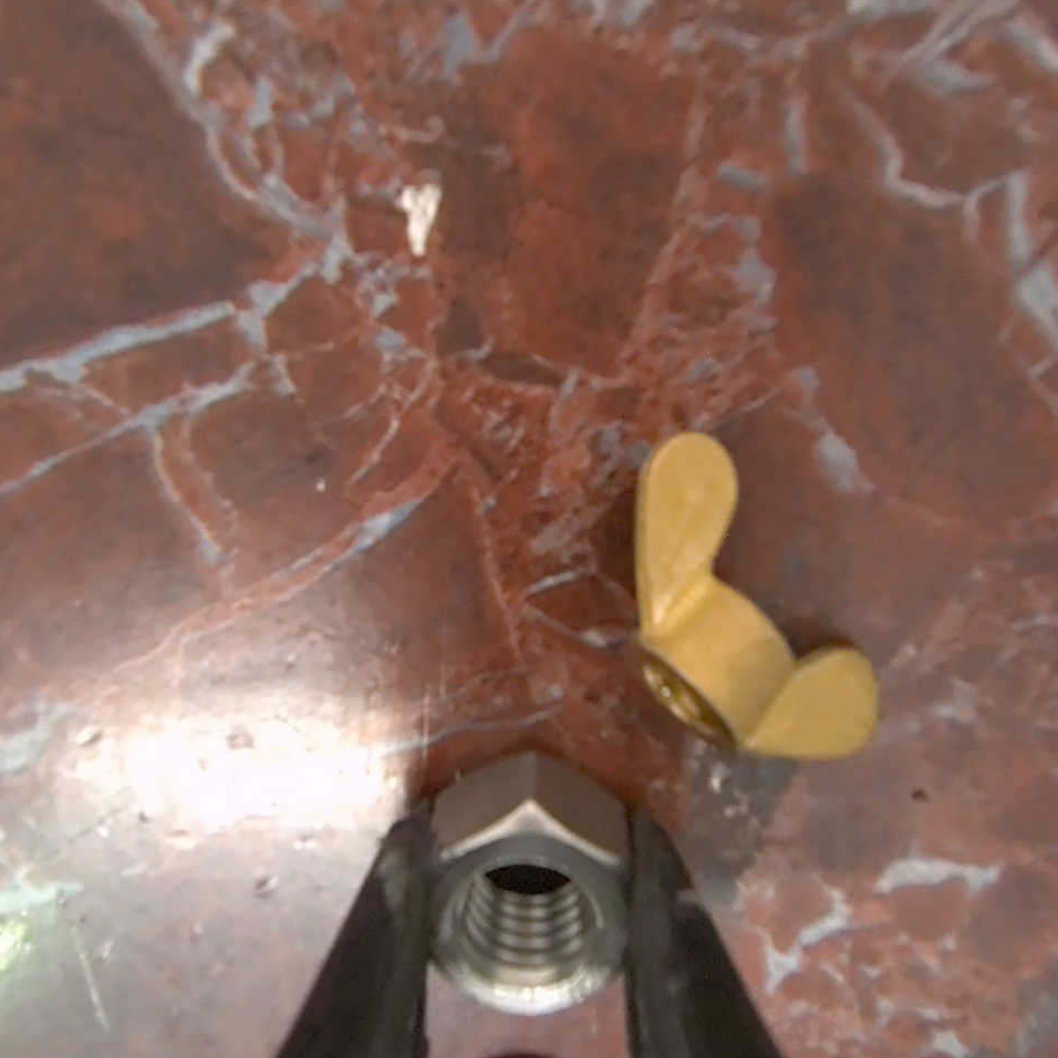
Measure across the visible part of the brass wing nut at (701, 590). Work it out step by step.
Actual span ≈ 3.6 cm
Edge pixels: (635, 493), (818, 760)
Span in the image = √((818 − 635)² + (760 − 493)²) = 324 px
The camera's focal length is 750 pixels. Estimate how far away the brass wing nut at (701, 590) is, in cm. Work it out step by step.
Depth = focal length × actual span / span in the image = 750 × 3.6 / 324 = 8.3 cm
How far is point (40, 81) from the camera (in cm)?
7.8
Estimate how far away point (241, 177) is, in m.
0.079
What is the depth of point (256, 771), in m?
0.096
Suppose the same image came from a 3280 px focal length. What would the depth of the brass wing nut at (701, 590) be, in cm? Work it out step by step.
Depth = focal length × actual span / span in the image = 3280 × 3.6 / 324 = 36.4 cm
